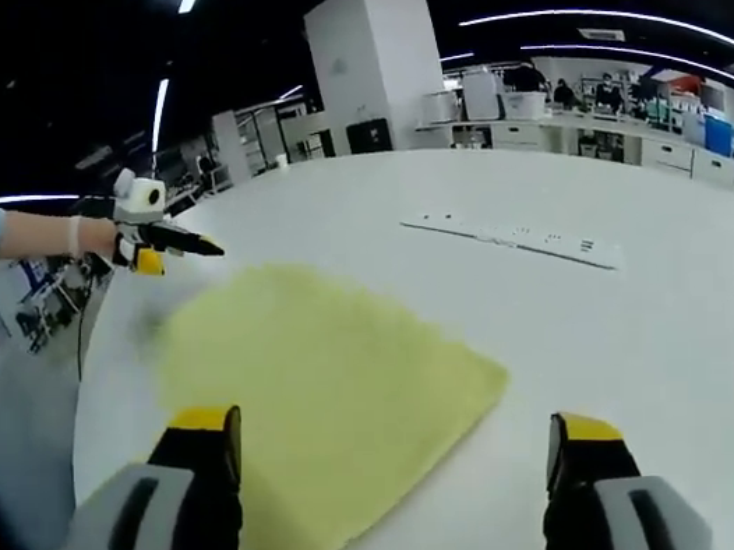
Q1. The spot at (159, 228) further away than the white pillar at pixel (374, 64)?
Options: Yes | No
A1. No

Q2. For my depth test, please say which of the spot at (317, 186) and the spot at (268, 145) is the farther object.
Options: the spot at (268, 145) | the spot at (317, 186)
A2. the spot at (268, 145)

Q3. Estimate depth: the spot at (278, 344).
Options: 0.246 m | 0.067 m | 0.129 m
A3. 0.246 m

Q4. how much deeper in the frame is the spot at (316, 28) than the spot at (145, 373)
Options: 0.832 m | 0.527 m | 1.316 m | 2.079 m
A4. 2.079 m

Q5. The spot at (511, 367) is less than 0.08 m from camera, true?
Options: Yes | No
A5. No

